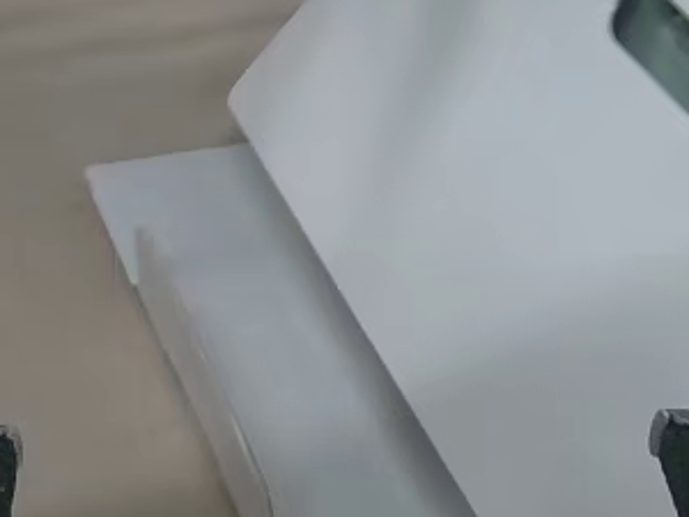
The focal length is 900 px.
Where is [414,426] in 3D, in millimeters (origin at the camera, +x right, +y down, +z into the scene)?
(14, 34, 182)

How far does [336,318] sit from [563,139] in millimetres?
62

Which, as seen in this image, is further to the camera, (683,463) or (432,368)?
(432,368)

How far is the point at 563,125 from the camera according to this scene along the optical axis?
16.4cm

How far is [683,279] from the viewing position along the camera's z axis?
0.476 feet

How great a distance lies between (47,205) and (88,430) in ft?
0.204

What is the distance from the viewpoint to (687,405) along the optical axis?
13.9cm

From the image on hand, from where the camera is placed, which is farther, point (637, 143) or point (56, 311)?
point (56, 311)

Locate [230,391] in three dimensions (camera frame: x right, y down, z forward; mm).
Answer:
(-24, 27, 180)

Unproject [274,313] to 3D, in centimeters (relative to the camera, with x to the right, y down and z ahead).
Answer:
(-1.6, 1.2, 19.5)

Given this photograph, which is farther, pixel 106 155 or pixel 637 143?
pixel 106 155

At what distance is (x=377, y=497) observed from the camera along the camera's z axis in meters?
0.169

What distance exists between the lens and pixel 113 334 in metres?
0.186

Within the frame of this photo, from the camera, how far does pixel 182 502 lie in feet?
0.533

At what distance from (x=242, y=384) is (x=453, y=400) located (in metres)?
0.045

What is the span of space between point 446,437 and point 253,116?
93 millimetres

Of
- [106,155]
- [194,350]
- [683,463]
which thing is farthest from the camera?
[106,155]

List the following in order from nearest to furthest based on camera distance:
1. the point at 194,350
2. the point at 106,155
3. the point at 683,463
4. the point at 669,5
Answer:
1. the point at 683,463
2. the point at 669,5
3. the point at 194,350
4. the point at 106,155

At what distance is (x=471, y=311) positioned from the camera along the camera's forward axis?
0.539 feet

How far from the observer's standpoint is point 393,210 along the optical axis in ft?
0.594

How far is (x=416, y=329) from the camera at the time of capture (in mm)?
171

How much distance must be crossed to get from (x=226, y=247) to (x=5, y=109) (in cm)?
7.2
